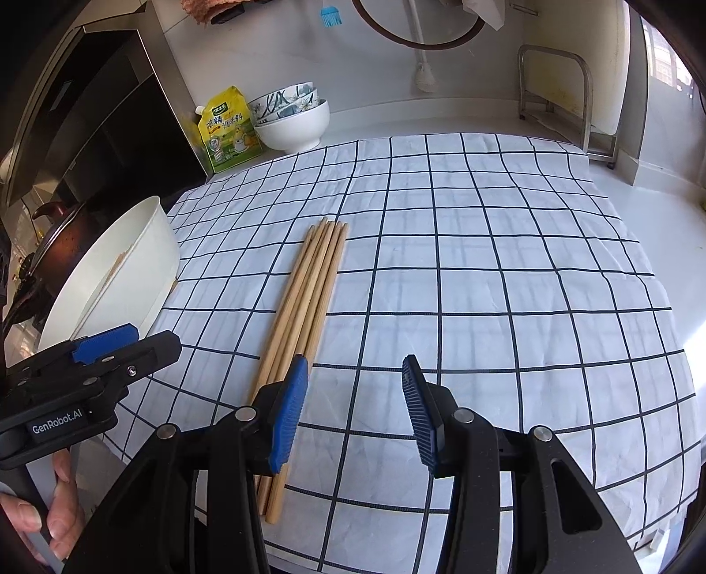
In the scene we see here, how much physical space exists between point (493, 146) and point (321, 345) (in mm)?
310

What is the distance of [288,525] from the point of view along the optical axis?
10.7cm

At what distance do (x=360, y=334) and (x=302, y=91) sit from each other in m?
0.390

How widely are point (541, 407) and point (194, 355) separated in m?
0.249

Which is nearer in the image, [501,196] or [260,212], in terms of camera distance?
[501,196]

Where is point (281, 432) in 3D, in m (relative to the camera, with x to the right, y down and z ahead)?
(-0.022, 0.040, 0.075)

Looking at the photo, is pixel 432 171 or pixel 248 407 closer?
pixel 248 407

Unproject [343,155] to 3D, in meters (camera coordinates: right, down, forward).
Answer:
(-0.016, -0.201, 0.336)

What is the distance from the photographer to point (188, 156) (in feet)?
1.426

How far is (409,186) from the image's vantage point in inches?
10.57

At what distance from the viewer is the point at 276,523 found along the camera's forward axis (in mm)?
108

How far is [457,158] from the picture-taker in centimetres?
28.4

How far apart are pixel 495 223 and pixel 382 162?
0.175m

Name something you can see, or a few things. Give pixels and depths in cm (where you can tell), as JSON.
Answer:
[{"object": "yellow seasoning pouch", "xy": [227, 128], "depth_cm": 44.5}, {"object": "large white basin", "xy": [128, 270], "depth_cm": 18.2}, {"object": "dark pot", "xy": [58, 234]}, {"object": "metal rack", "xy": [556, 88]}, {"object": "checked cloth", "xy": [486, 274], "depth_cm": 17.8}]

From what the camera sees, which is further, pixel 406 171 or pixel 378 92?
pixel 378 92

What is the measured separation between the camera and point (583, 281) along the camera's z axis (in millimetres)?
150

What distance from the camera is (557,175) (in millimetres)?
235

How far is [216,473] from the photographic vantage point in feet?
0.166
